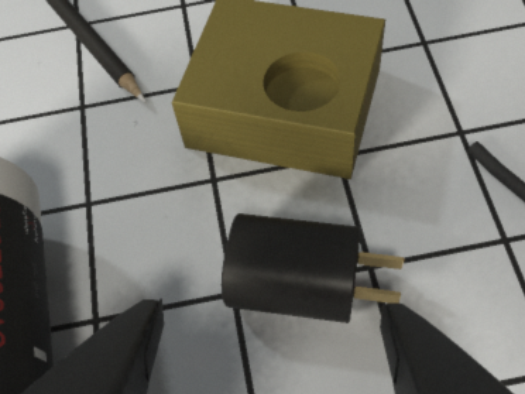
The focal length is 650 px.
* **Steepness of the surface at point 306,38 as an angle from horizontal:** 0 degrees
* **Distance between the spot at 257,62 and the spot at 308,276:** 90 millimetres
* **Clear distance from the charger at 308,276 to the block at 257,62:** 31 millimetres
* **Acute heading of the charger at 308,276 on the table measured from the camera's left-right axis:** 10 degrees
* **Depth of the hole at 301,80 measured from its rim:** 8 millimetres
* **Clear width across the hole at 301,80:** 29 millimetres
